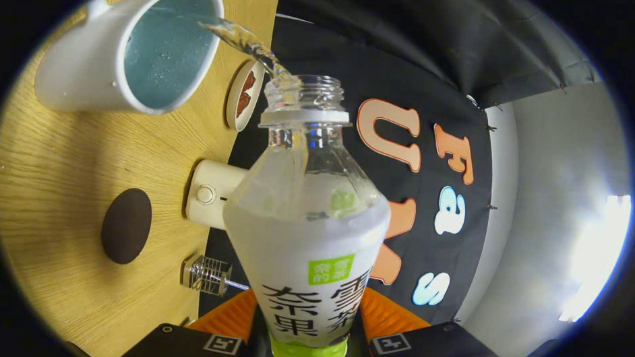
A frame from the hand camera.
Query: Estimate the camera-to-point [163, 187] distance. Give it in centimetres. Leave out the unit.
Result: 26.3
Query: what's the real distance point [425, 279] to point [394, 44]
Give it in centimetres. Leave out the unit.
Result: 116.3
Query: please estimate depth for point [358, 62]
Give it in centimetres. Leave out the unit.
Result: 79.2
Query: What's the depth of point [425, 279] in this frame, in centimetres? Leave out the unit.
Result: 74.1
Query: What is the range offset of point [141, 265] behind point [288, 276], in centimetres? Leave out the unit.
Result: 14.6
